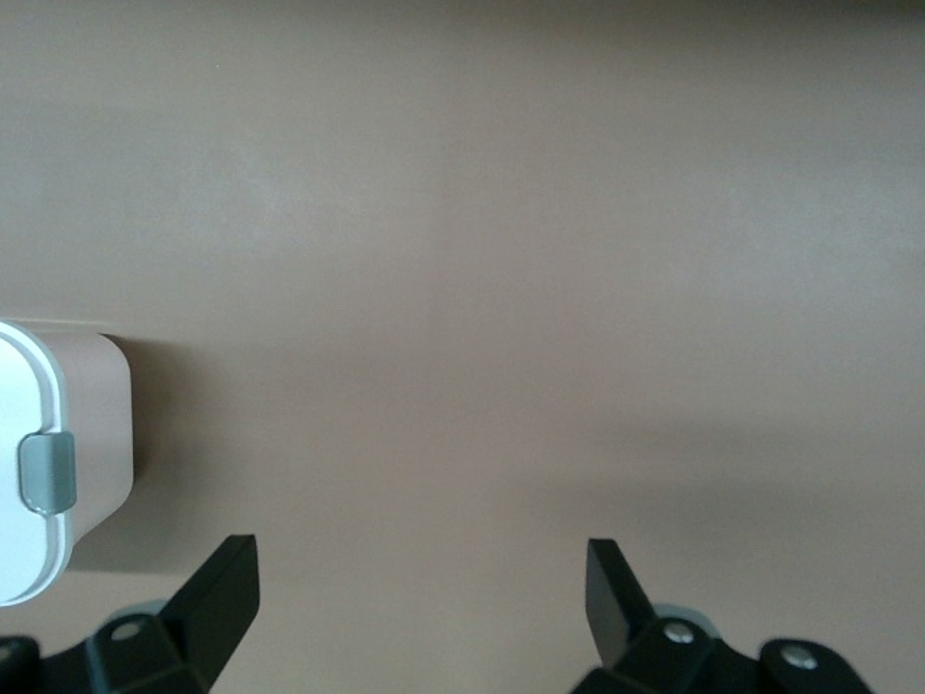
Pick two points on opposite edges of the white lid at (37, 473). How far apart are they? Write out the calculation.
True size ≈ 20.3 cm
Opposite edges: (37, 340), (37, 593)
Apparent size = 593 − 340 = 253 px
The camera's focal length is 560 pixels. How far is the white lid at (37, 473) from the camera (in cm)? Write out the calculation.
Depth = focal length × true size ÷ apparent size = 560 × 20.3 ÷ 253 = 44.9 cm
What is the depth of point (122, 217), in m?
0.56
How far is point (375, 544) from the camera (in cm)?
60.0
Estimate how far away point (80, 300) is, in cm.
57.4
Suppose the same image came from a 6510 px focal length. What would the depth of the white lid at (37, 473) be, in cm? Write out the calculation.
Depth = focal length × true size ÷ apparent size = 6510 × 20.3 ÷ 253 = 522.3 cm
